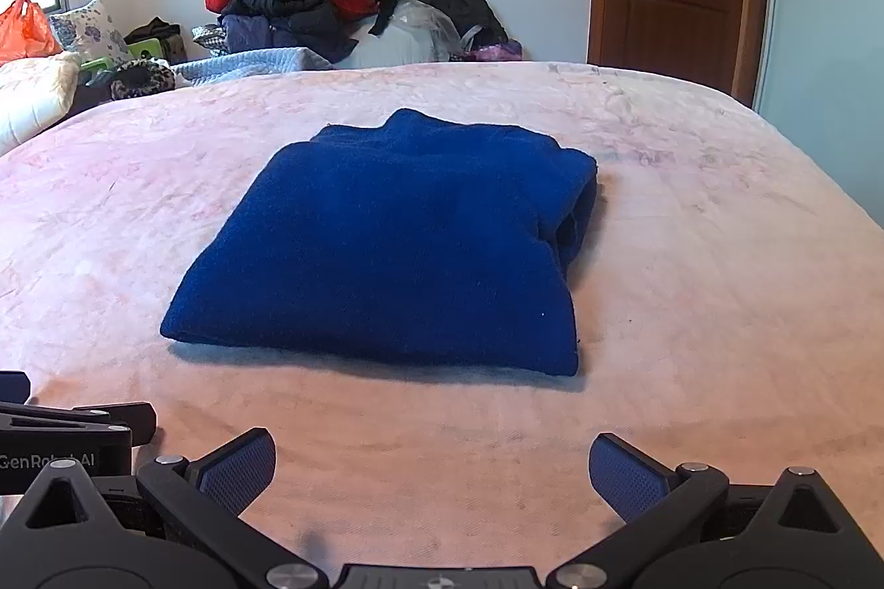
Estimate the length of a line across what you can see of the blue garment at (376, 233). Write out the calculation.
Actual size: about 19.5 cm
Opposite edges: (228, 218), (576, 254)
Size in pixels = sqrt((576 - 228)^2 + (254 - 218)^2) = 350 px
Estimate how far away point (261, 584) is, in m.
0.054
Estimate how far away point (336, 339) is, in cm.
20.7
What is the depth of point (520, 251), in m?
0.216
